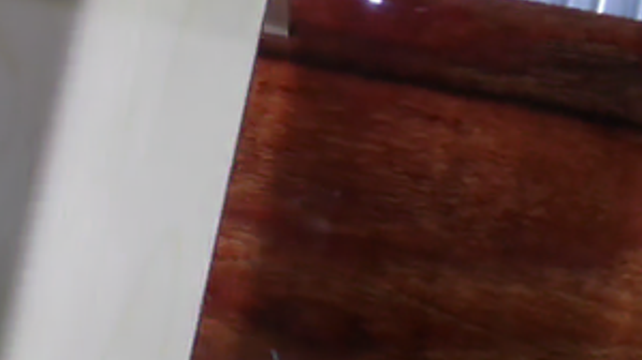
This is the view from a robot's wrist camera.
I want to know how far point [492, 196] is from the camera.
0.594 m
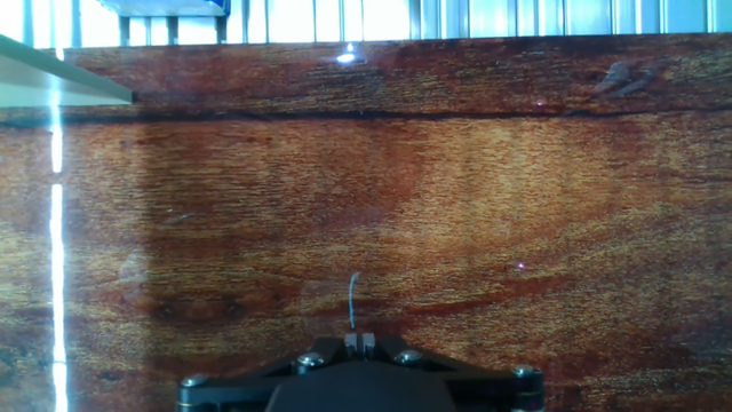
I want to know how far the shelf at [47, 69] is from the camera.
0.307 m
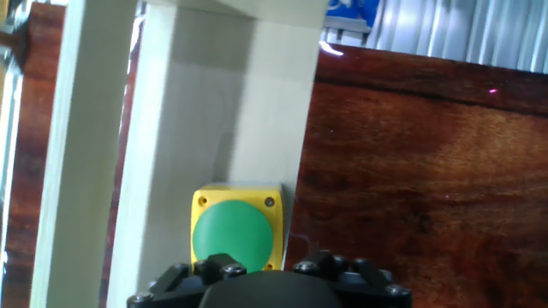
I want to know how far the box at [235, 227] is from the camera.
0.281 m
